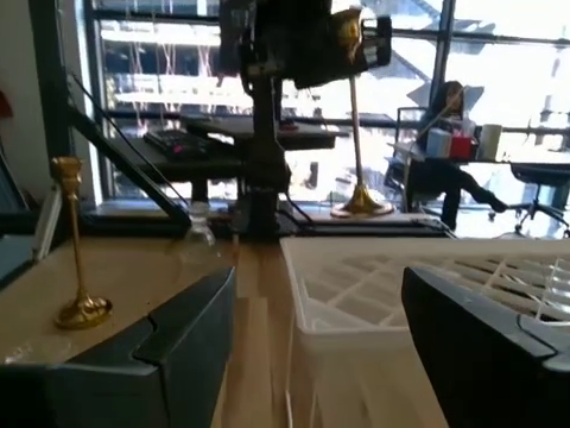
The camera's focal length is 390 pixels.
Question: In terms of depth, which comes first from the camera: the spot at (450, 143) or the spot at (192, 102)?
Answer: Pretty sure it's the spot at (450, 143).

Question: If you measured straight from the spot at (450, 143) to the spot at (67, 350) with a ruler, what would you get? Roughly is fine.
Answer: Estimated: 8ft.

Question: If you measured straight from the spot at (557, 226) to the spot at (198, 100) with a ruler, what would you get? Roughly is fine.
Answer: Roughly 11ft in a straight line.

Question: The spot at (198, 100) and the spot at (67, 350): which of them is farther from the lens?
Answer: The spot at (198, 100), I'd say.

Question: Which would the camera see as farther away: the spot at (530, 347) or the spot at (400, 92)?
Answer: The farther one is the spot at (400, 92).

Question: how far between the spot at (192, 102) and the spot at (400, 92)
Roughly is fine.
Answer: It's about 6ft.

Question: Check: the spot at (557, 226) nearer than 7ft to camera? Write 1 for yes and 0 for no.
Answer: 0

